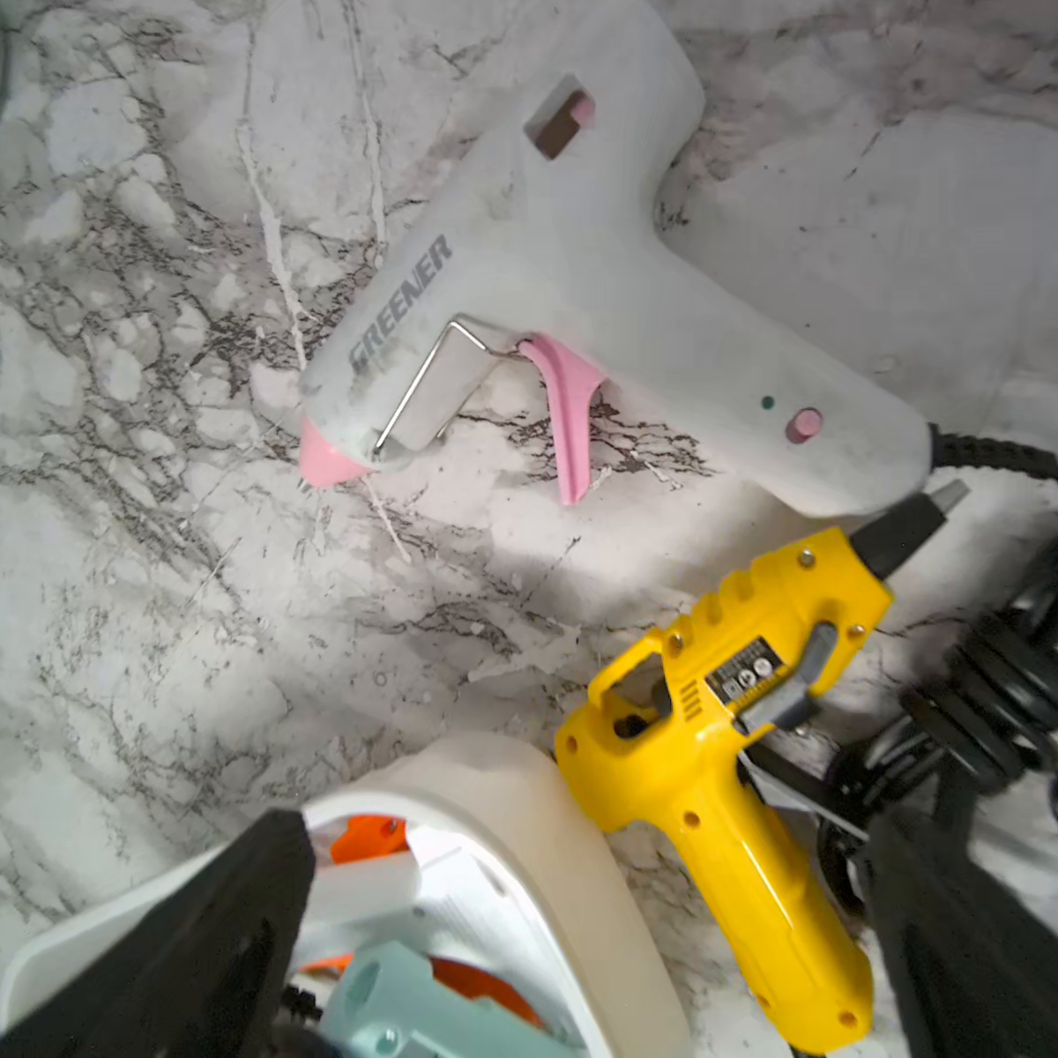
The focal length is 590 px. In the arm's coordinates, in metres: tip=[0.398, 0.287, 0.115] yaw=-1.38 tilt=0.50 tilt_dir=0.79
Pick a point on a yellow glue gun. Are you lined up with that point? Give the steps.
Yellow glue gun: at (716, 761)
Where the gripper would land: (667, 696)
Gap right in the picture ≈ 0.014 m
Gap up in the picture ≈ -0.017 m
Picture right, in the arm's axes = (cos(yaw), sin(yaw)) = (cos(-1.38), sin(-1.38)) = (0.190, -0.982)
Picture up, in the arm's axes = (-sin(yaw), cos(yaw)) = (0.982, 0.190)
Move = gap right × picture right + gap up × picture up = 0.014 × (0.190, -0.982) + (-0.017) × (0.982, 0.190) = (-0.014, -0.017) m
Goal = tip + move = (0.398, 0.287) + (-0.014, -0.017) = (0.384, 0.270) m
Distance to move = √((-0.014)² + (-0.017)²) = 0.022 m
Lined up (within 0.02 m)? 0.022 ≥ 0.02, so no
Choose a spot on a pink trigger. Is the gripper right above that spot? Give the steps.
Pink trigger: at (569, 399)
Where the gripper would land: (667, 696)
Gap right in the picture ≈ -0.033 m
Gap up in the picture ≈ 0.078 m
Picture right, in the arm's axes = (cos(yaw), sin(yaw)) = (cos(-1.38), sin(-1.38)) = (0.190, -0.982)
Picture up, in the arm's axes = (-sin(yaw), cos(yaw)) = (0.982, 0.190)
Move = gap right × picture right + gap up × picture up = -0.033 × (0.190, -0.982) + 0.078 × (0.982, 0.190) = (0.070, 0.047) m
Goal = tip + move = (0.398, 0.287) + (0.070, 0.047) = (0.468, 0.334) m
Distance to move = √(0.070² + 0.047²) = 0.084 m
Lined up (within 0.02 m)? 0.084 ≥ 0.02, so no
